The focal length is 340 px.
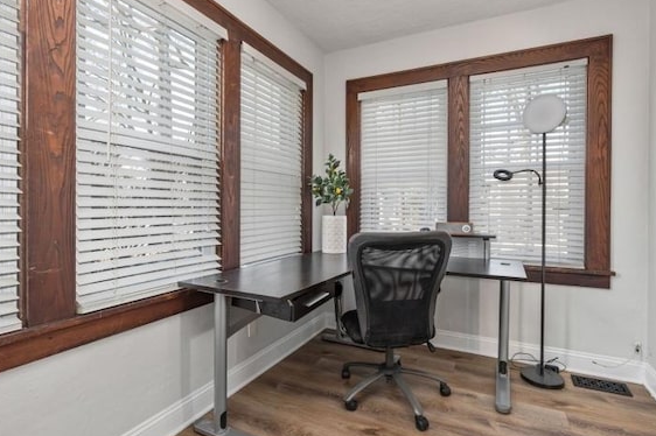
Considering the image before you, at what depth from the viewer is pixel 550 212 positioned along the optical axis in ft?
8.24

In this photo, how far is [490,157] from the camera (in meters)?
2.69

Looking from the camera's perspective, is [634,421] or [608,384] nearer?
[634,421]

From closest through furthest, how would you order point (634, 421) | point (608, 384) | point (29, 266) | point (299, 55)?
point (29, 266), point (634, 421), point (608, 384), point (299, 55)

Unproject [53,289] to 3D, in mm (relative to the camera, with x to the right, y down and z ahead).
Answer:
(-1054, 275, 1346)

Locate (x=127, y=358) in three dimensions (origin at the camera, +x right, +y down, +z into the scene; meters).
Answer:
(-0.92, 0.65, 1.61)

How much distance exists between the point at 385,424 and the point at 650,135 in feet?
8.12

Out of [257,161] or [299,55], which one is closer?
[257,161]

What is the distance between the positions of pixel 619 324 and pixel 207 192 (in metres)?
2.90

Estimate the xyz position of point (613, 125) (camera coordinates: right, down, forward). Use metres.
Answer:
(1.98, -0.64, 2.30)

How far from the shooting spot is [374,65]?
10.2 ft

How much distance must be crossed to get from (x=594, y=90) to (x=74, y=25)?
10.0 feet

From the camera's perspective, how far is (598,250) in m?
2.36

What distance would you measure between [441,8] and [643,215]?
2.03 metres

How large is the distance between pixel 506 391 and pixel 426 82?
238cm

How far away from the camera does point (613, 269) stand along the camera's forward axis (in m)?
2.34

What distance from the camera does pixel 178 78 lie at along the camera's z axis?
1860mm

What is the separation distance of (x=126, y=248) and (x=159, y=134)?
1.96ft

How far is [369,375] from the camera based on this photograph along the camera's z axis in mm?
2262

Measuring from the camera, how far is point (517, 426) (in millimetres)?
1822

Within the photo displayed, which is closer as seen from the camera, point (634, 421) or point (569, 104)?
point (634, 421)

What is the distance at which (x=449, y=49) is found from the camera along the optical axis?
2788 millimetres

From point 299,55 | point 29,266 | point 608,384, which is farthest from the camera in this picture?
point 299,55
